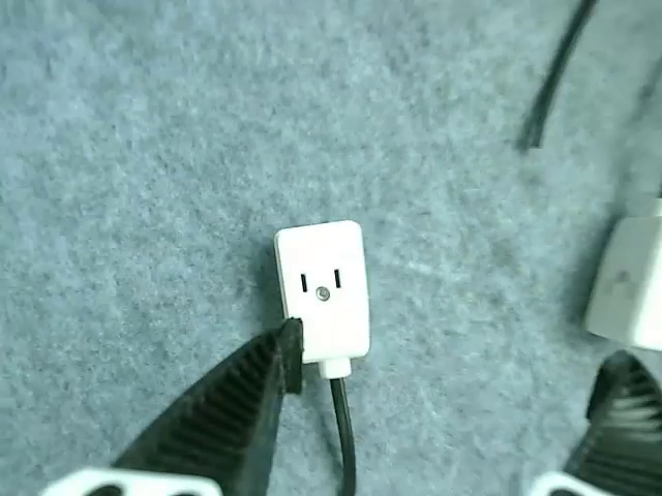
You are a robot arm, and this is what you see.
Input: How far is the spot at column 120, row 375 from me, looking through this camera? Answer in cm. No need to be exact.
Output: approximately 18cm
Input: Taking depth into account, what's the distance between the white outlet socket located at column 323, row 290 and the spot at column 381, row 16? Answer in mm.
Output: approximately 107mm
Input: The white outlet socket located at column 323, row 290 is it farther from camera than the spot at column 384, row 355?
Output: no
